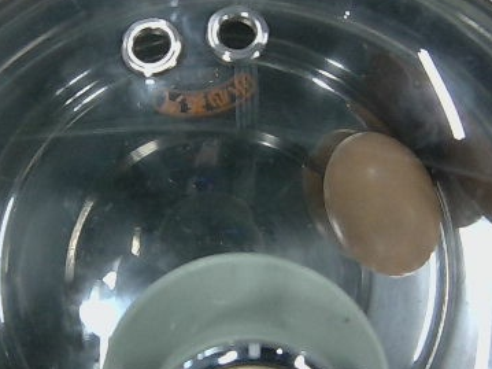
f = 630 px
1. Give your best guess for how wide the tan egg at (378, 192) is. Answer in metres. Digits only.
0.04
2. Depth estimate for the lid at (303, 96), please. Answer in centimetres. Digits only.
25
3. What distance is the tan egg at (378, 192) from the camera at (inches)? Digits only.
9
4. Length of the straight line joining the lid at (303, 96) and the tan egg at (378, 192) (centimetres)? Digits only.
5
